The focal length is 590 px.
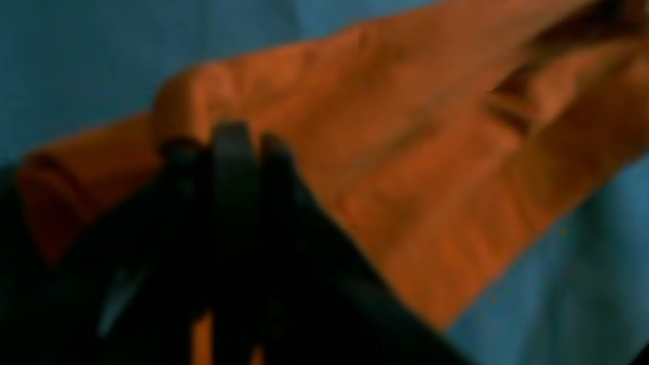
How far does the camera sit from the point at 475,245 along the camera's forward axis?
0.934ft

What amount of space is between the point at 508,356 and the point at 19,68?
0.272m

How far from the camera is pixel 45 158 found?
5.42 inches

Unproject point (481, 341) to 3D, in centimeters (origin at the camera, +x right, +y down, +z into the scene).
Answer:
(7.5, 7.9, 30.1)

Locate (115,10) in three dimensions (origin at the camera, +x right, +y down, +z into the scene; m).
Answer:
(-0.061, -0.050, 0.166)

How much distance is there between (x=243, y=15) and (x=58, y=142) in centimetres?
8.5

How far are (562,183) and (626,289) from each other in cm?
12.7

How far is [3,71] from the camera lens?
142 mm

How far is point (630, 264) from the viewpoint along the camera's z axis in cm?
43.3

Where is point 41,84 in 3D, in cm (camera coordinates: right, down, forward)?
(-7.6, -2.6, 14.9)

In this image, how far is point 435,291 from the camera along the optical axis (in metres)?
0.256

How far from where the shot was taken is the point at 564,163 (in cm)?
35.3

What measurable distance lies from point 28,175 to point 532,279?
28.0 centimetres

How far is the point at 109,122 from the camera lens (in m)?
0.162

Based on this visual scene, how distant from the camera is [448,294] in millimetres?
264

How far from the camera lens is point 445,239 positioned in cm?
26.3
